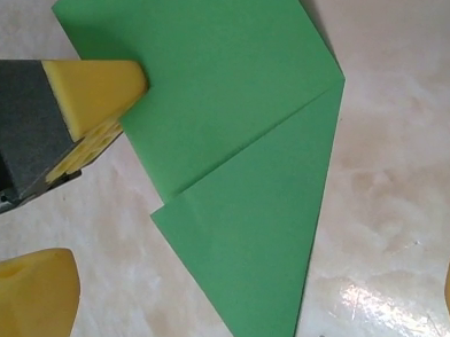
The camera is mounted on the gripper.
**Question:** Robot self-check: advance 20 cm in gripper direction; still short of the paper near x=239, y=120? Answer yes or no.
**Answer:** no

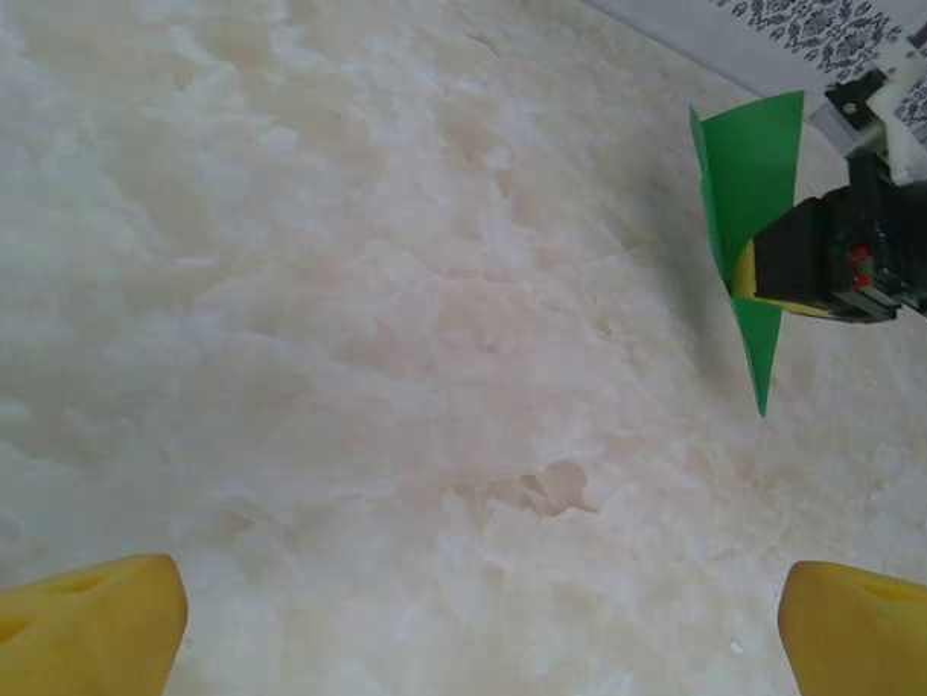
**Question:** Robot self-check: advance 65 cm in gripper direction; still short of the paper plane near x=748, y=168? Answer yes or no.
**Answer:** no

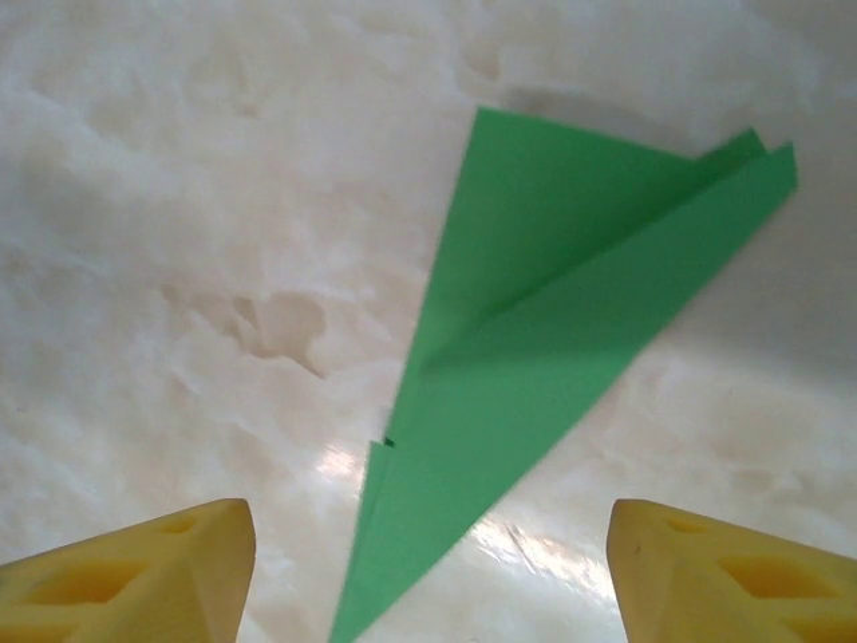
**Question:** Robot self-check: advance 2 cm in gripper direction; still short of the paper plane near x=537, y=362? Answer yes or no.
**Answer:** yes

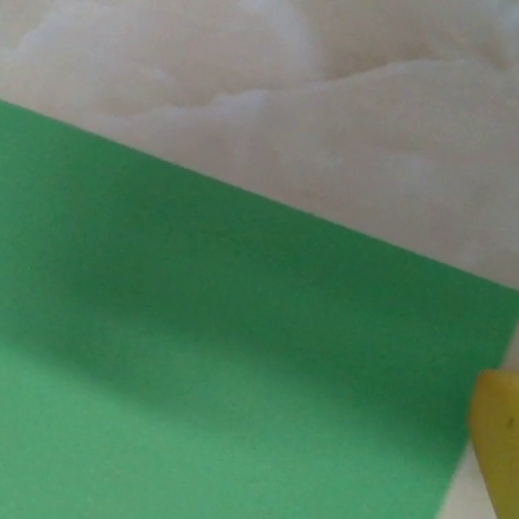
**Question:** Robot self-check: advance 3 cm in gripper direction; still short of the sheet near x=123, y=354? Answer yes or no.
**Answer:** no

